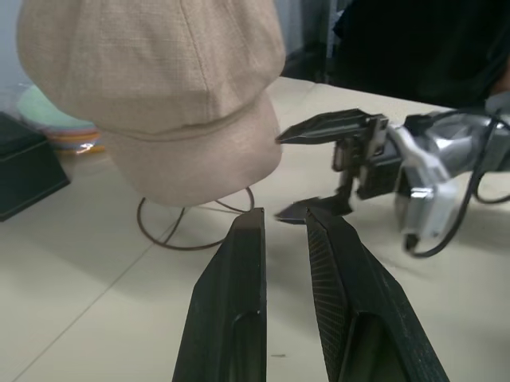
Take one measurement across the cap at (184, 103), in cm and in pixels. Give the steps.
Real size ≈ 18.0 cm
Edge pixels: (53, 103), (271, 103)
Size in pixels = 271 - 53 = 218 px
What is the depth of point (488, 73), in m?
0.827
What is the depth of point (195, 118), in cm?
22.7
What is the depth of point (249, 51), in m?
0.218
